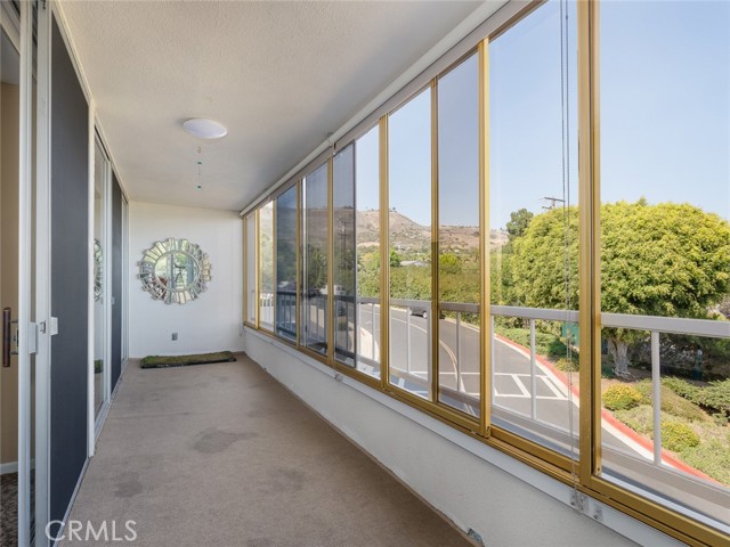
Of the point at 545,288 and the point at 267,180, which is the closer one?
the point at 545,288

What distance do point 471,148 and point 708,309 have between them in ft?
3.92

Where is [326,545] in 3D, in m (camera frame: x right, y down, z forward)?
(-0.19, 1.32, 1.98)

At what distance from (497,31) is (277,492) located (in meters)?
2.77

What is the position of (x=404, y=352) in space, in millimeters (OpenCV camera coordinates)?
(306, 617, 3176)

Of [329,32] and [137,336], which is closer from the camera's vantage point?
[329,32]

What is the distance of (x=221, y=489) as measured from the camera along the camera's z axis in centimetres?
250

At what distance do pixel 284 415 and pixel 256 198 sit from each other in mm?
3618

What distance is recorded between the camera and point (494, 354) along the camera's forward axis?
2.41m

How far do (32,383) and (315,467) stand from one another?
69.7 inches

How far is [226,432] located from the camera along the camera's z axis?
3453 mm

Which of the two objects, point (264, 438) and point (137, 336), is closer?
point (264, 438)

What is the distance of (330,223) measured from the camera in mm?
3738

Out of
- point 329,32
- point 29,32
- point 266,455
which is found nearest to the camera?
point 29,32

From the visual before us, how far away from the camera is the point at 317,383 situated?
13.1 feet

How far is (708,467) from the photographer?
1533 millimetres

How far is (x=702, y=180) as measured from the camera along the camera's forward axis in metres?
1.39

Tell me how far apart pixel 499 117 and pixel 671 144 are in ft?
2.48

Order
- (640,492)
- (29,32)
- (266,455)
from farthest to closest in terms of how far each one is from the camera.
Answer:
(266,455)
(29,32)
(640,492)

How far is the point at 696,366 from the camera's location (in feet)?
5.24

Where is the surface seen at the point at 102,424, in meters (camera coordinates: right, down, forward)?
(-2.28, 1.31, 3.53)

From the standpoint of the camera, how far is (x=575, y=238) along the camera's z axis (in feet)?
5.43

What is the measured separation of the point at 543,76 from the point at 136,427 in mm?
3946
